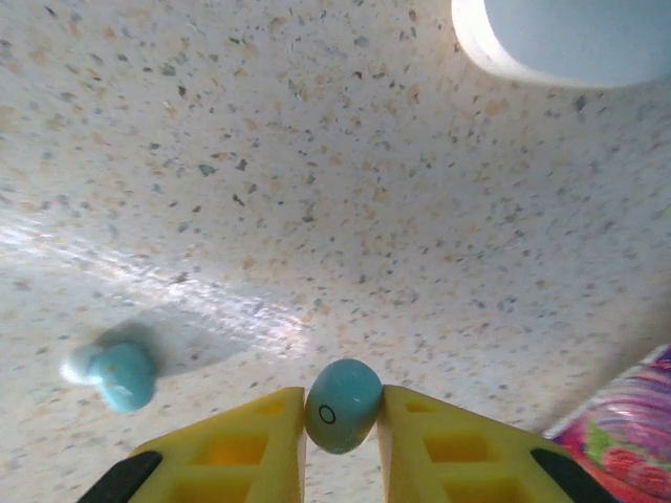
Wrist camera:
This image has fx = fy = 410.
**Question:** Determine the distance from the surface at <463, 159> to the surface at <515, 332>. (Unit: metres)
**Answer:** ~0.065 m

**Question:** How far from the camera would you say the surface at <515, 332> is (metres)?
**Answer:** Around 0.145 m.

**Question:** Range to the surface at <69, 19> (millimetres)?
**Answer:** About 99 mm.

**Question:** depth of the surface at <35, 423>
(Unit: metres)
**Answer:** Maybe 0.135 m.

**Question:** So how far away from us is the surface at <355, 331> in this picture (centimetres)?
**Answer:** I'd say 13.7 cm.

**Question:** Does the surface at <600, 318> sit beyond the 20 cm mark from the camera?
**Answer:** no

